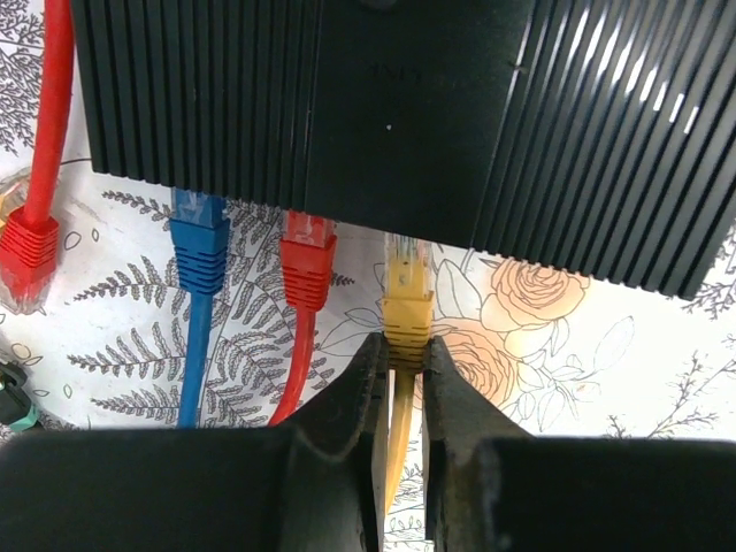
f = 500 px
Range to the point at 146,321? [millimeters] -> Maybe 173 millimeters.
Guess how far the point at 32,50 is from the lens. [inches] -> That's 5.4 inches.
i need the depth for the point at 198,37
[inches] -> 4.0 inches.
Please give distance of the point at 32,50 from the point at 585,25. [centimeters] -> Roughly 13.9 centimeters in a straight line.
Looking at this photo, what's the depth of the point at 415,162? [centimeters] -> Close to 10.2 centimeters.
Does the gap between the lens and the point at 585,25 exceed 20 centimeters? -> No.
